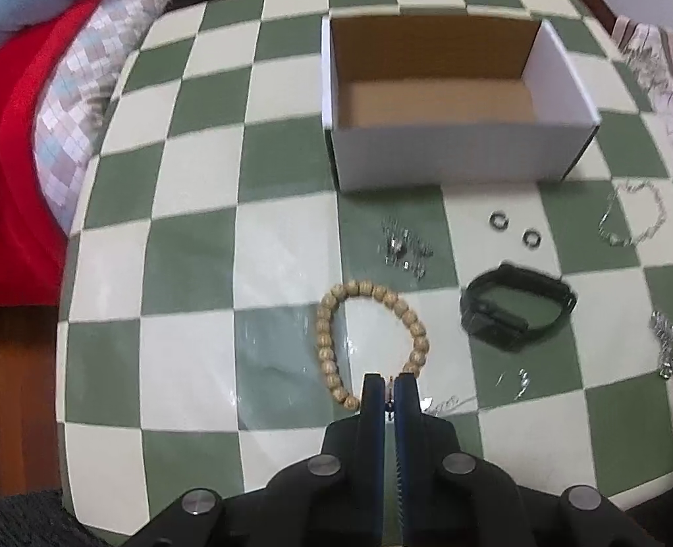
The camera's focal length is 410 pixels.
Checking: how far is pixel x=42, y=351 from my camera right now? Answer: about 778 millimeters
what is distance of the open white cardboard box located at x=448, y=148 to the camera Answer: about 246 millimeters
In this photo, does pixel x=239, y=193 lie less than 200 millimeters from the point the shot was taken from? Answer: no
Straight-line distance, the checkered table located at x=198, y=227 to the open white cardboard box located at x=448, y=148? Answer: about 191 millimeters
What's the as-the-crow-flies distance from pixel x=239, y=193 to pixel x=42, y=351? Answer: about 836 millimeters
